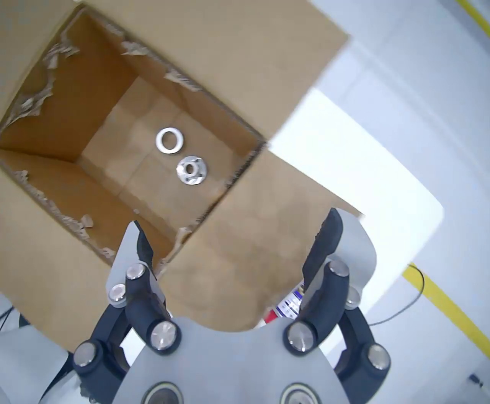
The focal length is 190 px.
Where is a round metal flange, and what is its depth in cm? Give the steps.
Location: (191, 168)
Edge pixels: (183, 158), (200, 182)
Size in pixels = √((200 - 183)² + (182 - 158)²) = 29 px
True size ≈ 5.7 cm
Distance from the camera = focal length × true size / size in pixels = 190 × 5.7 / 29 = 37.3 cm
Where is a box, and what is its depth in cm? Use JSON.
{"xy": [96, 76], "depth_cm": 28.8}
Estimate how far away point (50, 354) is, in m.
0.40
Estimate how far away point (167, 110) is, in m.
0.36
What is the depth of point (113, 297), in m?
0.07
